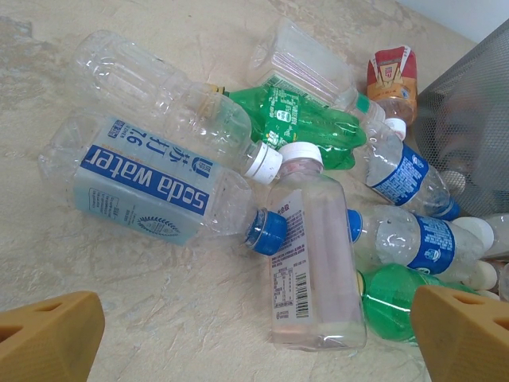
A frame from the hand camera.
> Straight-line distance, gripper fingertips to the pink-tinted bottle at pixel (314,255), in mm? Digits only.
121
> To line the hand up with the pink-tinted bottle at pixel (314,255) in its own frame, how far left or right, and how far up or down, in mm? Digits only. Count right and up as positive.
41, -59
